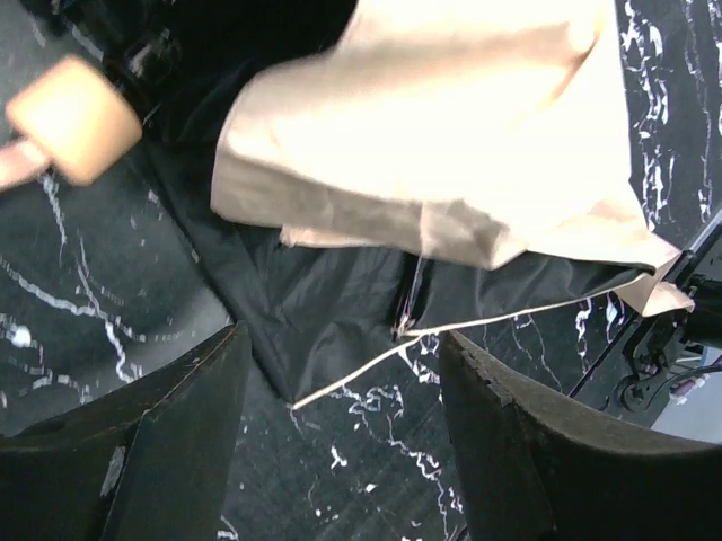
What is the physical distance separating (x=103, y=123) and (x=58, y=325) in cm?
9.0

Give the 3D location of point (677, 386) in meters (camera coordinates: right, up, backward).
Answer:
(0.325, -0.119, -0.505)

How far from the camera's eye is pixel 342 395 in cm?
25.8

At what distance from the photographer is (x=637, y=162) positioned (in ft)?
1.279

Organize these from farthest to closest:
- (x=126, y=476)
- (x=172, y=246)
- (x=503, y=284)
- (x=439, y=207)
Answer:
(x=503, y=284) > (x=172, y=246) > (x=439, y=207) > (x=126, y=476)

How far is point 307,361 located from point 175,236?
89 millimetres

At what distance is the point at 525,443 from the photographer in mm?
76

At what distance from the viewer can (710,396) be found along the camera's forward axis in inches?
22.22

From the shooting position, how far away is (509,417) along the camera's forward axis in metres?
0.084

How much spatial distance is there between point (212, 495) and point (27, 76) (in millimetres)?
149

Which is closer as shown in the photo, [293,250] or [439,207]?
[439,207]

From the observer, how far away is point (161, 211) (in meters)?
0.192

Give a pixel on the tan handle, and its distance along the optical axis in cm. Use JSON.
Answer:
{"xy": [76, 106], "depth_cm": 12.1}

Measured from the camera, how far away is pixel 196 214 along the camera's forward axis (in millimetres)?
199

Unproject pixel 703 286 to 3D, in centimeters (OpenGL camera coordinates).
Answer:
(31.4, -1.5, -45.2)

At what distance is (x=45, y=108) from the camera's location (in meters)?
0.118

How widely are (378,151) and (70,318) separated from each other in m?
0.141

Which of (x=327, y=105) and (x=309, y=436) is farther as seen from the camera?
(x=309, y=436)
